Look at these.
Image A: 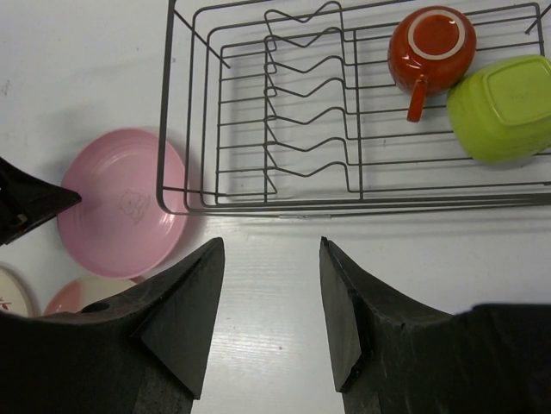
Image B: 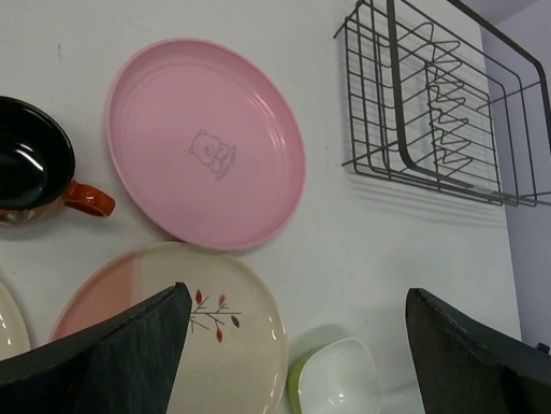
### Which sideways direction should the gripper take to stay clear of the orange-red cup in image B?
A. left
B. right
B.

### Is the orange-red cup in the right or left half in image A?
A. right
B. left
A.

